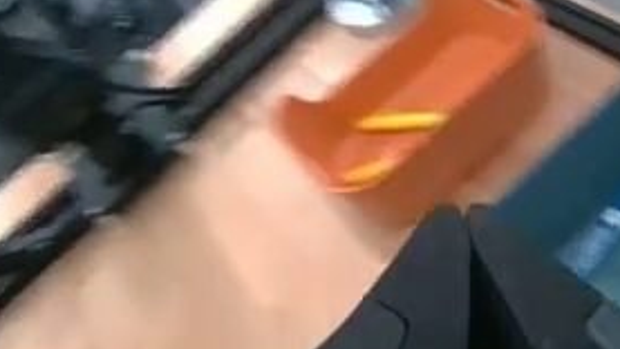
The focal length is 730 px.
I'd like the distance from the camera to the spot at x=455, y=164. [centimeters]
53.8 cm from the camera.
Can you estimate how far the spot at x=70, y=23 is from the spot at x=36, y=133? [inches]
They're about 82.6 in apart.
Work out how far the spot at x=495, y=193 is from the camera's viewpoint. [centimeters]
Around 53.4 cm.
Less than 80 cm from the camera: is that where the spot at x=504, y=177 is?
Yep
